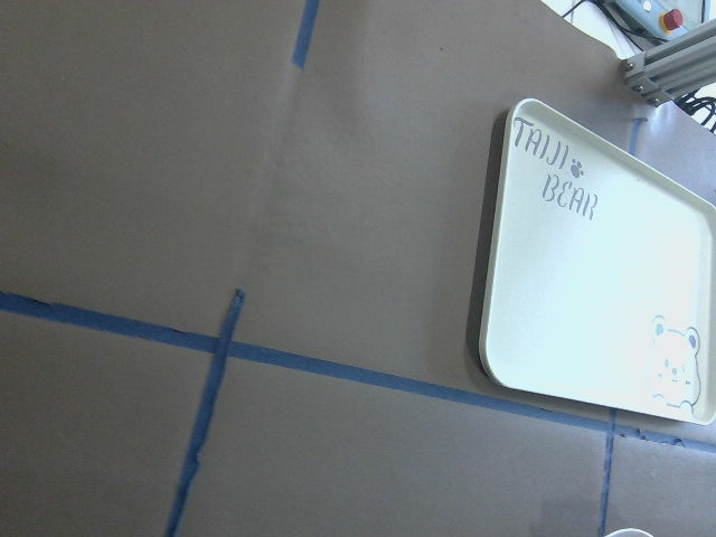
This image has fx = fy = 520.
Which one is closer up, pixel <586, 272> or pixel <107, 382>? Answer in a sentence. Of pixel <586, 272> and pixel <107, 382>, the lower depth value goes to pixel <107, 382>.
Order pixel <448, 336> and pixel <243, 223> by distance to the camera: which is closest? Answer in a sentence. Looking at pixel <448, 336> and pixel <243, 223>, what sits nearer the lens is pixel <243, 223>.
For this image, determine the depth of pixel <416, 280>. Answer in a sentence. The z-distance from the camera to pixel <416, 280> is 40.7 cm.
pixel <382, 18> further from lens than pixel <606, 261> No.
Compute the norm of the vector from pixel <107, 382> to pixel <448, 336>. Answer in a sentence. The actual distance between pixel <107, 382> and pixel <448, 336> is close to 24.6 cm.
